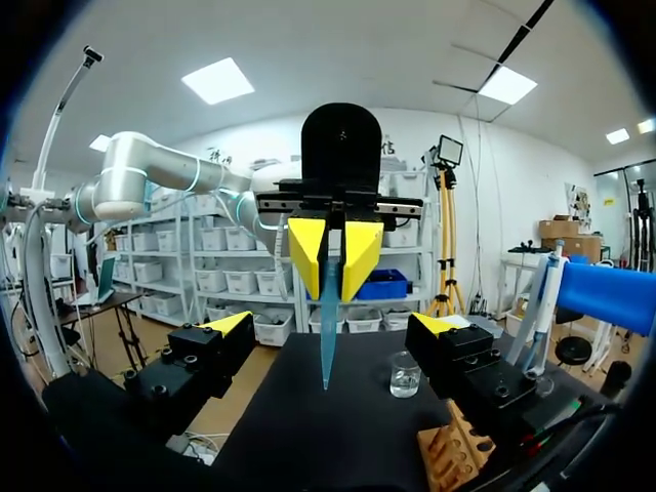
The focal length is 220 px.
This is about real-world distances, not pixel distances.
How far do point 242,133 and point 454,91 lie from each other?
8.758ft

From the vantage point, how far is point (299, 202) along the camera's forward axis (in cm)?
16.5

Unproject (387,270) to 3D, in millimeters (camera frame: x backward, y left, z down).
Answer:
(-2212, -584, 318)

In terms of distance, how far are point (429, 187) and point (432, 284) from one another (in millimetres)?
861

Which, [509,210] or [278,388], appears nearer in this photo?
[278,388]

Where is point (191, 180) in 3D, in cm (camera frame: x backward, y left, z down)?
(-46.5, 37.0, -15.4)

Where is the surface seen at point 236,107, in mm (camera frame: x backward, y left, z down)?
(-2061, 1157, -1596)

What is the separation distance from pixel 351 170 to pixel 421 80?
235.4 cm

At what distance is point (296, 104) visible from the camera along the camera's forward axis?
7.149ft

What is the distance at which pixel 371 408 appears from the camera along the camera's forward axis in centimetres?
30.9

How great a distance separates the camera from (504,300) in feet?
6.966

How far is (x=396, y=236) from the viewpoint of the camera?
1710 millimetres

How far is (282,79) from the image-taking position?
169.9 cm

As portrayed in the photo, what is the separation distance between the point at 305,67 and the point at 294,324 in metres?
2.467

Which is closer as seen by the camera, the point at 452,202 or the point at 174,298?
the point at 452,202

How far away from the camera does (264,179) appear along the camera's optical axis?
32.3 centimetres

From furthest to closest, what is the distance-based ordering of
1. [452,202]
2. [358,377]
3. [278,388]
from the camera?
[452,202] > [358,377] > [278,388]

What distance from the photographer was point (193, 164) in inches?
17.82

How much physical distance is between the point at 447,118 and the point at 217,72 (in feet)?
8.887

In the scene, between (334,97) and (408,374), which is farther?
(334,97)

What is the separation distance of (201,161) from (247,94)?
80.76 inches

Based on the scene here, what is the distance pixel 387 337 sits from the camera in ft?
1.991

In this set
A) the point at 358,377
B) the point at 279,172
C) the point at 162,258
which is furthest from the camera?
the point at 162,258
